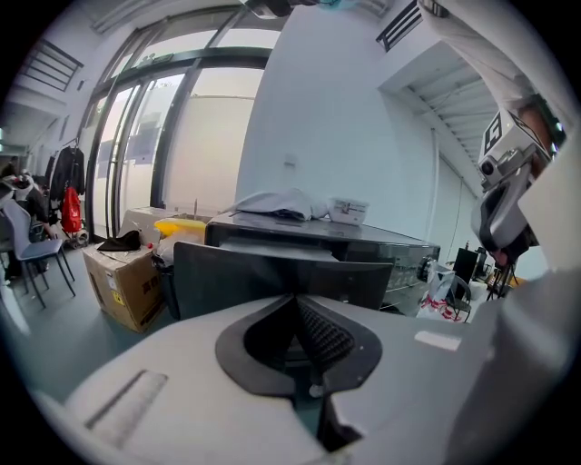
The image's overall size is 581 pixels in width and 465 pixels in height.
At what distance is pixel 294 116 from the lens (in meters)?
0.893

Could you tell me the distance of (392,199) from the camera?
119.2 cm

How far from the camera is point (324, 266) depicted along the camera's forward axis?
0.117 metres

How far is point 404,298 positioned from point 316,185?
0.932m

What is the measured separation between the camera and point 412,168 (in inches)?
47.72

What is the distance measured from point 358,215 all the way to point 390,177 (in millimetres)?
1100

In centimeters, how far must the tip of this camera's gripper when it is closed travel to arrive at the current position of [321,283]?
2.1

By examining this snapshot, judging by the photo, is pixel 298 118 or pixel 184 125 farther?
pixel 184 125

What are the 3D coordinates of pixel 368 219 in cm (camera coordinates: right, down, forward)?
(69.0, -10.1, 116.3)

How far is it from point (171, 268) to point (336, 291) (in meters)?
0.841

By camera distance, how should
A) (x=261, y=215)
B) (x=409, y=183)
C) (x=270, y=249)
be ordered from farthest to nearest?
(x=409, y=183), (x=261, y=215), (x=270, y=249)

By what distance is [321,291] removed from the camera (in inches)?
4.66

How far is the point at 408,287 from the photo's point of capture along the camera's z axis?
9.60 inches

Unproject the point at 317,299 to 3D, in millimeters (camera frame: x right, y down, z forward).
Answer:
(19, 53, 98)

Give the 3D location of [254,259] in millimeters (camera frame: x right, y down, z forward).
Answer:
(-32, 24, 111)

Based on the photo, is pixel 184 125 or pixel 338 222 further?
pixel 184 125

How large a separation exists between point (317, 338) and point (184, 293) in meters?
0.127

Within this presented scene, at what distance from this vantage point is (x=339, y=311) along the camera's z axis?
0.075 meters

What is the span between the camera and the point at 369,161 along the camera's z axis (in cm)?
106.9

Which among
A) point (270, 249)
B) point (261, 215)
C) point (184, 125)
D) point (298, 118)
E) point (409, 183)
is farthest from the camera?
point (409, 183)

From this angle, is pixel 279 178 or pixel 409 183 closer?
pixel 279 178

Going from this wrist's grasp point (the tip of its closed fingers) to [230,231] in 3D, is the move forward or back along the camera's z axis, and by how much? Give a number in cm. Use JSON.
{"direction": "forward", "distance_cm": 6.4}

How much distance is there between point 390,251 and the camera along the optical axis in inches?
8.39

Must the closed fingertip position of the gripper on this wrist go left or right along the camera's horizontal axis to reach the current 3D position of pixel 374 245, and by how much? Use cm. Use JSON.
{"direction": "right", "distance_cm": 12.6}

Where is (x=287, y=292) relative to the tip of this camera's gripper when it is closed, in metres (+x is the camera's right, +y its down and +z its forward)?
(-0.013, 0.002, 0.005)

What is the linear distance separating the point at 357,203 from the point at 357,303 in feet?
1.372

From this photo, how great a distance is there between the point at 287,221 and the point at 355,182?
1.042 m
